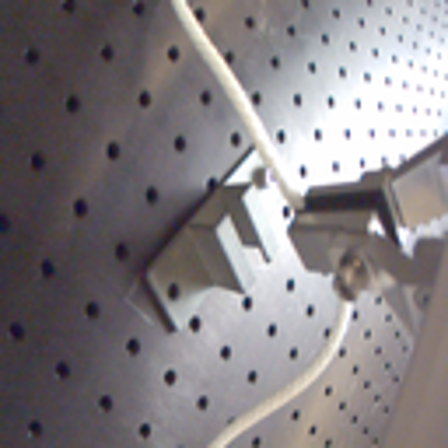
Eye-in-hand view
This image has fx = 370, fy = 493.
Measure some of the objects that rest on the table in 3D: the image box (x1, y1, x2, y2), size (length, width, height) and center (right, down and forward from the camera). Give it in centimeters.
- metal bracket: [147, 182, 280, 329], [5.6, 3.1, 2.9], [-0.6, 1.3, 17.8] cm

